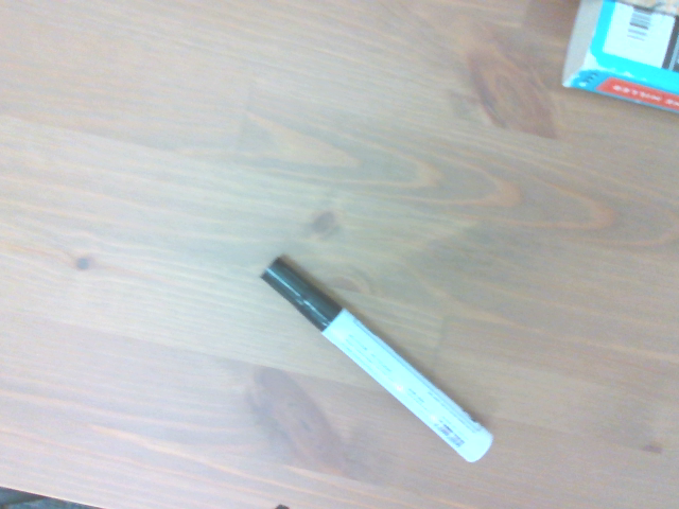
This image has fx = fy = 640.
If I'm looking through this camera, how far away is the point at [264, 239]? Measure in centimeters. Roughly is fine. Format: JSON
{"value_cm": 30}
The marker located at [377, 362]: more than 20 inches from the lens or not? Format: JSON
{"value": false}
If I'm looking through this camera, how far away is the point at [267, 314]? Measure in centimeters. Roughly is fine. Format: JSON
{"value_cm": 30}
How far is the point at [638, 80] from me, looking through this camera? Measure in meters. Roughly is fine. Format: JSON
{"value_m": 0.27}
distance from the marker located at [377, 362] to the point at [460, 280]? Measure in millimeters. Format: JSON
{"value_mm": 55}
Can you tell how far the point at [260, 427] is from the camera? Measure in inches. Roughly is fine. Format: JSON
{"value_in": 12}
